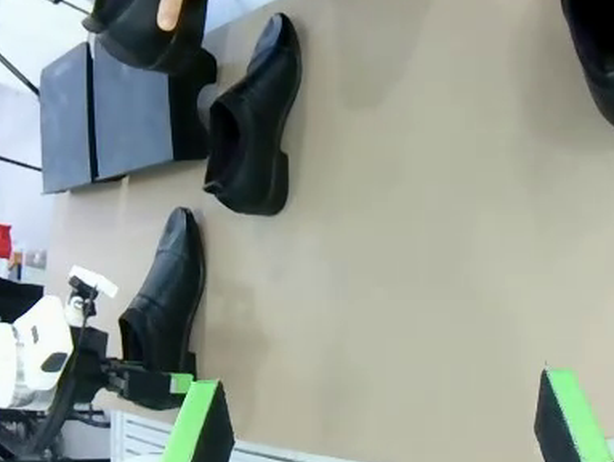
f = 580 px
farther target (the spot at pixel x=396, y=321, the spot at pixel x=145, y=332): the spot at pixel x=145, y=332
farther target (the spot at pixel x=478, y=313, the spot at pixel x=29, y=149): the spot at pixel x=29, y=149
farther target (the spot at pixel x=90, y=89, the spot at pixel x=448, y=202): the spot at pixel x=90, y=89
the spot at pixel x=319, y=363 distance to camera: 24.6 inches
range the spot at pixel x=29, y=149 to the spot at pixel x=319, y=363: 159.9 inches
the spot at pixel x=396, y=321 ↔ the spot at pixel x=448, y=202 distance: 5.0 inches
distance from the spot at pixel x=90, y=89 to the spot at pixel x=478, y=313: 29.0 inches
